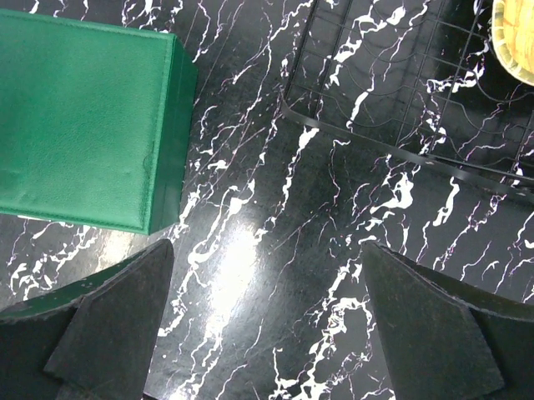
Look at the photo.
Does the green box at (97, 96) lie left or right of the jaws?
left
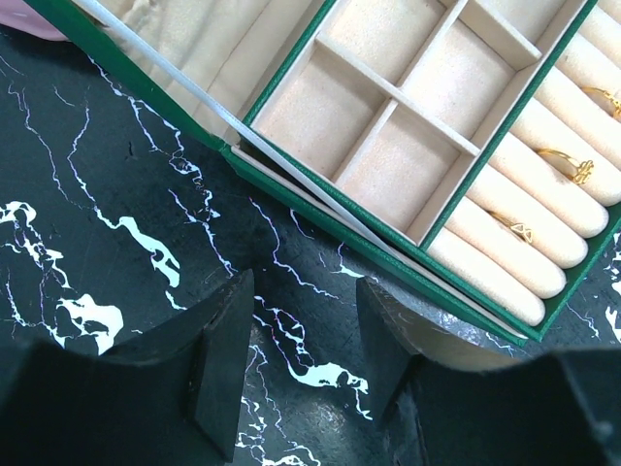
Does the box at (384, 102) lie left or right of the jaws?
right
